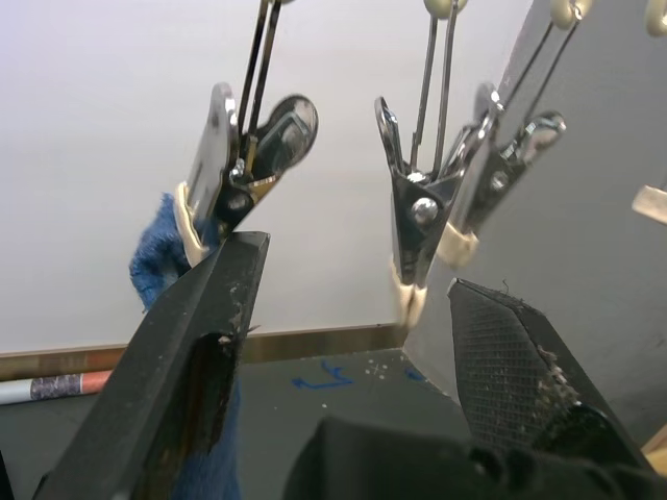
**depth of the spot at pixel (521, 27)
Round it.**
77 cm

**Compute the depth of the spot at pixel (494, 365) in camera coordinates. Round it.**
8 cm

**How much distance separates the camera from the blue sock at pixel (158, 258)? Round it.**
11 cm

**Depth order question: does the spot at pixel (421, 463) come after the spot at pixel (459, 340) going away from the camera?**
no

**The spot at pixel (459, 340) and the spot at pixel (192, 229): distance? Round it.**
7 cm

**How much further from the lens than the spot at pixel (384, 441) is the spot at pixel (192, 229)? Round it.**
5 cm

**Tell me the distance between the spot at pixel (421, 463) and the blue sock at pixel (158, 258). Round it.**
9 cm

